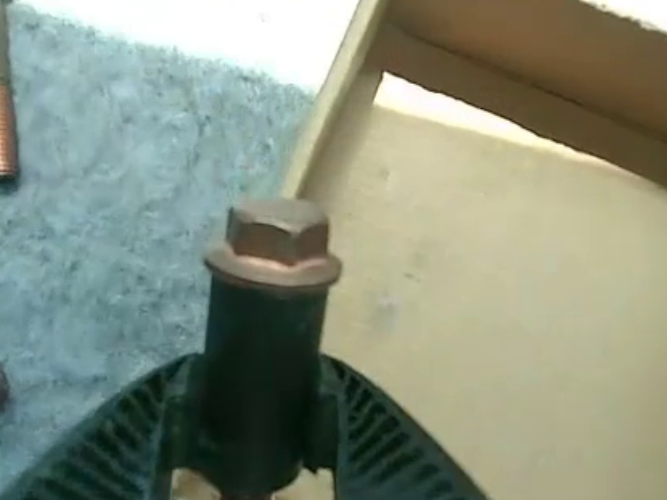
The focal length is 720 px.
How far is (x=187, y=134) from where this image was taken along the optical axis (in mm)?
220

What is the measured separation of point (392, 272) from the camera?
21.9 centimetres

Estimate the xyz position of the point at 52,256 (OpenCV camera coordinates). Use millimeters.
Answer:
(-81, 2, 206)

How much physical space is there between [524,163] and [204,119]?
10.1cm

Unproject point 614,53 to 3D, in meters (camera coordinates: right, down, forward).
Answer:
(0.079, -0.055, 0.208)

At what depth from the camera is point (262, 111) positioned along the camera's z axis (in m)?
0.23

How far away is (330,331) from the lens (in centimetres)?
21.2

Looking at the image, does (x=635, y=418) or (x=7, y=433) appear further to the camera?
(x=635, y=418)

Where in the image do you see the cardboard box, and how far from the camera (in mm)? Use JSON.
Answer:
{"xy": [532, 36], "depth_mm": 214}

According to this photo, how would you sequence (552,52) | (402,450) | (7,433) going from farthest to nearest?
(552,52)
(7,433)
(402,450)

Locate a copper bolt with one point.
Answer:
(272, 240)

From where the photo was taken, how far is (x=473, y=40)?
226 mm

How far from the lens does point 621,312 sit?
0.23m

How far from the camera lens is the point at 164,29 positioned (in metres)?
0.23

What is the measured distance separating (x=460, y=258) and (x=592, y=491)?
0.250 ft

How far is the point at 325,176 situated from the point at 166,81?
58 millimetres

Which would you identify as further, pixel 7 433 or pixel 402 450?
pixel 7 433

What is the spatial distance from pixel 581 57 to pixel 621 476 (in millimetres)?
122

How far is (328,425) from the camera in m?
0.11
